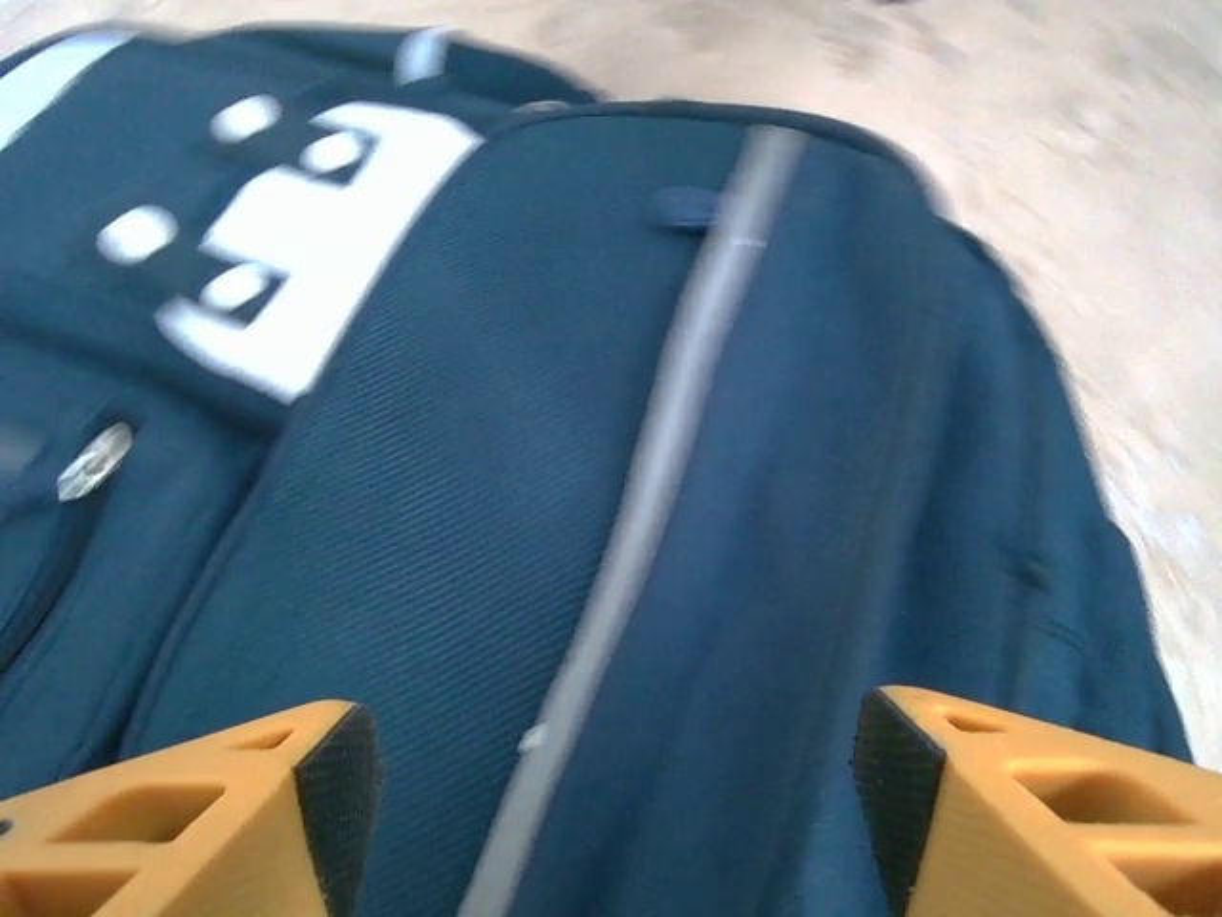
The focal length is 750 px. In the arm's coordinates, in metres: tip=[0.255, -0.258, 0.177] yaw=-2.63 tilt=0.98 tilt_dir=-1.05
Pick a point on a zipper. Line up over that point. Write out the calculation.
Zipper: at (69, 491)
Going straight down, the gripper lands at: (612, 781)
Error right in the picture: about -0.151 m
Error up in the picture: about 0.074 m
Picture right, in the arm's axes = (cos(yaw), sin(yaw)) = (cos(-2.63), sin(-2.63)) = (-0.872, -0.490)
Picture up, in the arm's axes = (-sin(yaw), cos(yaw)) = (0.490, -0.872)
Move = error right * picture right + error up * picture up = -0.151 * (-0.872, -0.490) + 0.074 * (0.490, -0.872) = (0.168, 0.009) m
Goal = tip + move = (0.255, -0.258) + (0.168, 0.009) = (0.423, -0.249) m
Length of the move = sqrt(0.168^2 + 0.009^2) = 0.168 m
Already lined up (within 0.02 m)? 0.168 >= 0.02, so no
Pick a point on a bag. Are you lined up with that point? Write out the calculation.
Bag: at (592, 438)
Going straight down, the gripper lands at: (612, 781)
Error right in the picture: about -0.005 m
Error up in the picture: about 0.079 m
Picture right, in the arm's axes = (cos(yaw), sin(yaw)) = (cos(-2.63), sin(-2.63)) = (-0.872, -0.490)
Picture up, in the arm's axes = (-sin(yaw), cos(yaw)) = (0.490, -0.872)
Move = error right * picture right + error up * picture up = -0.005 * (-0.872, -0.490) + 0.079 * (0.490, -0.872) = (0.043, -0.066) m
Goal = tip + move = (0.255, -0.258) + (0.043, -0.066) = (0.298, -0.324) m
Length of the move = sqrt(0.043^2 + (-0.066)^2) = 0.079 m
Lined up (within 0.02 m)? 0.079 >= 0.02, so no
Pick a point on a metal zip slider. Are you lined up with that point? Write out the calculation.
Metal zip slider: at (100, 459)
Going straight down, the gripper lands at: (612, 781)
Error right in the picture: about -0.145 m
Error up in the picture: about 0.084 m
Picture right, in the arm's axes = (cos(yaw), sin(yaw)) = (cos(-2.63), sin(-2.63)) = (-0.872, -0.490)
Picture up, in the arm's axes = (-sin(yaw), cos(yaw)) = (0.490, -0.872)
Move = error right * picture right + error up * picture up = -0.145 * (-0.872, -0.490) + 0.084 * (0.490, -0.872) = (0.168, -0.002) m
Goal = tip + move = (0.255, -0.258) + (0.168, -0.002) = (0.423, -0.260) m
Length of the move = sqrt(0.168^2 + (-0.002)^2) = 0.168 m
Lined up (within 0.02 m)? 0.168 >= 0.02, so no
